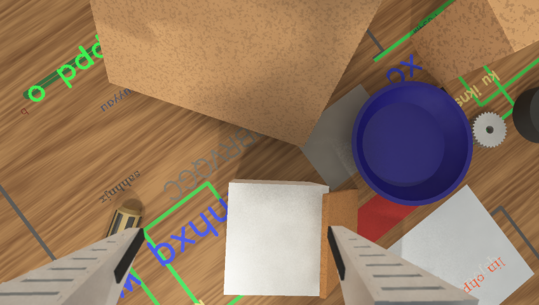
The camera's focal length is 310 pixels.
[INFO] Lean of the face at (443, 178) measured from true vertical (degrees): 36 degrees
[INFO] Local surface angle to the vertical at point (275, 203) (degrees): 90 degrees
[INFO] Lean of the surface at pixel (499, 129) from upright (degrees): 90 degrees
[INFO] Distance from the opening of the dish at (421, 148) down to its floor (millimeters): 16 millimeters
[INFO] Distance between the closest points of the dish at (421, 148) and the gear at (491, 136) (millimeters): 15 millimeters
